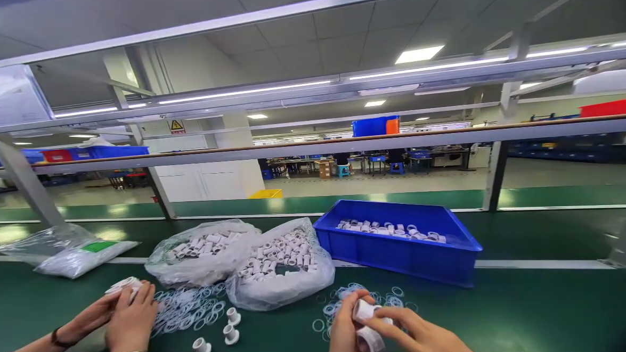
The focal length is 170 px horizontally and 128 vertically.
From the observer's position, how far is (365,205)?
930 mm

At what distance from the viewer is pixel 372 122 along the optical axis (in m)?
0.53

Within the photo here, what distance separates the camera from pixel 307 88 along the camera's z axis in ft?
1.95

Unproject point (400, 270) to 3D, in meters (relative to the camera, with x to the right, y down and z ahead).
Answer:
(0.289, 0.412, 0.542)

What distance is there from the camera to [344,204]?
35.24 inches

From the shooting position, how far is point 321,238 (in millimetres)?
626

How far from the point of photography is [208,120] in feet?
6.81

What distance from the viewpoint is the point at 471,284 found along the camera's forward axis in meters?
0.47

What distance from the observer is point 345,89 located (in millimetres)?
586

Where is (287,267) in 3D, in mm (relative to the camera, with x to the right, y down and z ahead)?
(-92, 437, 593)

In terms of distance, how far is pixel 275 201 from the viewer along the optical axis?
665.2 cm

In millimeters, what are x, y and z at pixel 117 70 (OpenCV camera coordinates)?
(-2062, -1477, 1767)
